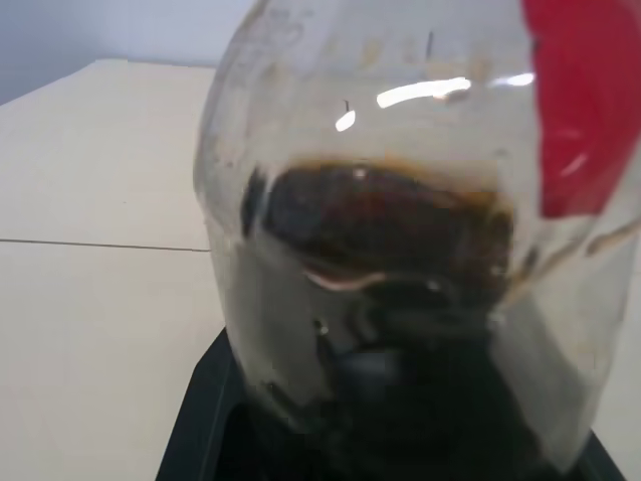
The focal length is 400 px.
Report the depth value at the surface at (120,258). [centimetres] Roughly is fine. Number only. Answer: 19
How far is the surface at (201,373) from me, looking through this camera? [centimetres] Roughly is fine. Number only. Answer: 7
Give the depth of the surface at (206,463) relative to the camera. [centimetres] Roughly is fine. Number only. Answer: 5
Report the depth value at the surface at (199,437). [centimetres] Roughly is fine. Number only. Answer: 6
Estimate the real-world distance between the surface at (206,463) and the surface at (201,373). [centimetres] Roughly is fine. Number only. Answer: 2
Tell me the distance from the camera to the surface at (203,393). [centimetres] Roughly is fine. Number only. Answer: 7
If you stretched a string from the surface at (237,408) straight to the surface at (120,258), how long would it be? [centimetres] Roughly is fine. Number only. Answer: 15
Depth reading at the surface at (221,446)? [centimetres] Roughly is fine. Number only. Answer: 6
